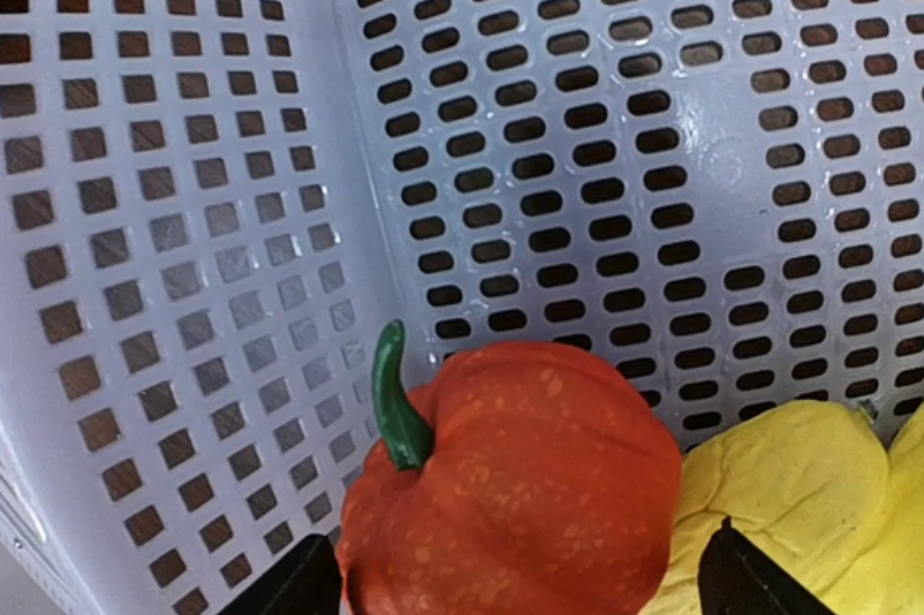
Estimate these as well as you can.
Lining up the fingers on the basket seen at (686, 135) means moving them 41 millimeters right and 67 millimeters up.
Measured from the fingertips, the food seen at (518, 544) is 16 millimeters away.
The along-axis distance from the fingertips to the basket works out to 67 millimeters.
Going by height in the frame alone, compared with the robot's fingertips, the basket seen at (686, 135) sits higher.
